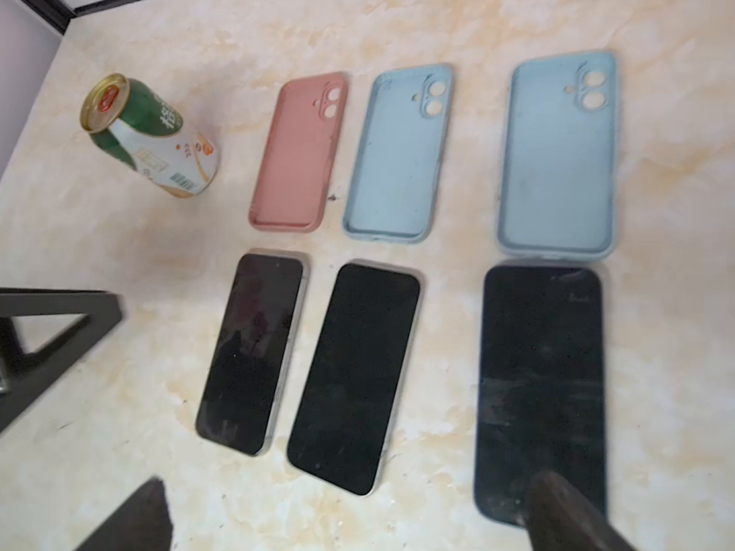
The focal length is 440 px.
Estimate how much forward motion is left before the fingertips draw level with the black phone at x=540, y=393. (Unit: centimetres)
14.5 cm.
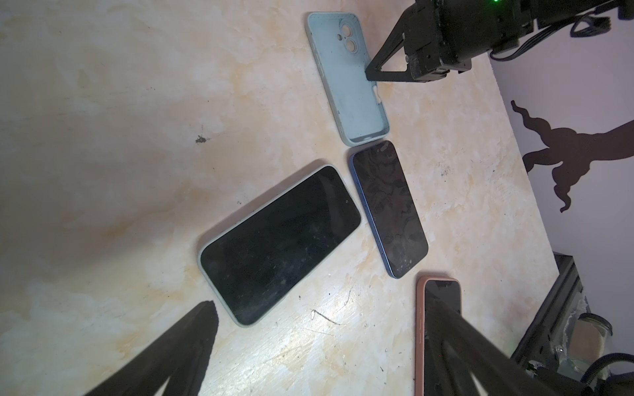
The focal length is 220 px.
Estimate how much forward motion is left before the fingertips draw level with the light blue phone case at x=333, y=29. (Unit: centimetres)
26.4 cm.
